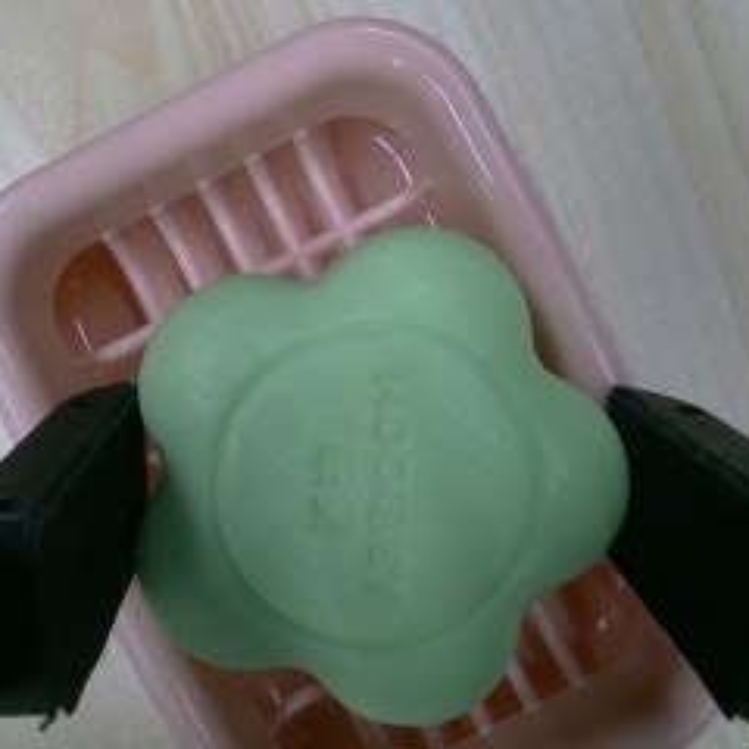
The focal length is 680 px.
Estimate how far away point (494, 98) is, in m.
0.128
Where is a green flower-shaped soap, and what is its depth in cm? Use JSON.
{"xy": [394, 491], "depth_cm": 6.6}
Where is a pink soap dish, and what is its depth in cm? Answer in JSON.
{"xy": [335, 145], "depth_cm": 11.7}
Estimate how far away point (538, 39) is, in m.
0.127
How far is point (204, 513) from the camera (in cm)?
7.1
